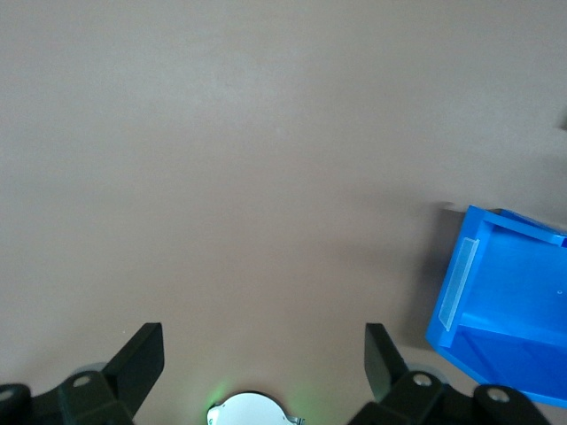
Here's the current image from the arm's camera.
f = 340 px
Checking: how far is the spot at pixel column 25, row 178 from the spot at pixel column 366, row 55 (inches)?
25.5 inches
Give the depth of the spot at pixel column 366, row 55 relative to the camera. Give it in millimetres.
531 millimetres
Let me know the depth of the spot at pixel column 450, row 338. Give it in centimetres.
55.3 centimetres
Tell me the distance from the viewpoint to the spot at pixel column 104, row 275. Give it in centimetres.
66.8 centimetres
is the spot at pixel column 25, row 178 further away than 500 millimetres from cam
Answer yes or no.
yes
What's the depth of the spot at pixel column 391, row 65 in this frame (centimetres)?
53.0 centimetres
